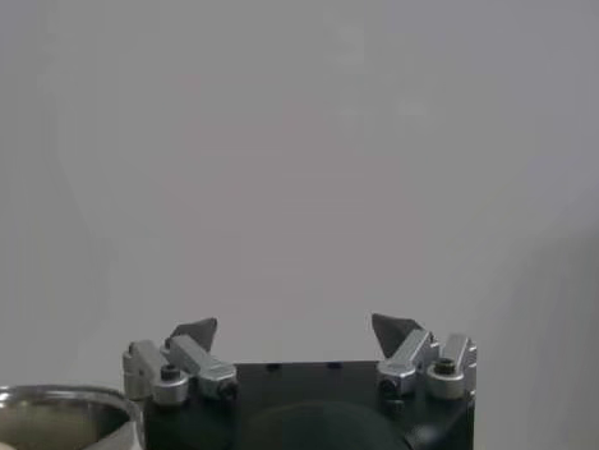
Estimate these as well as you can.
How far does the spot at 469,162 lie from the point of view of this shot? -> I'd estimate 0.639 m.
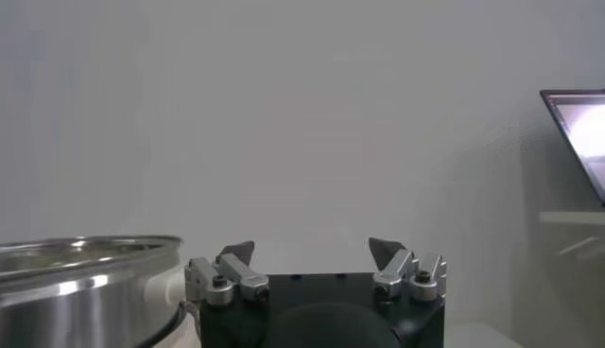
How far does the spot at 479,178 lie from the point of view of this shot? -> I'd estimate 0.645 m.
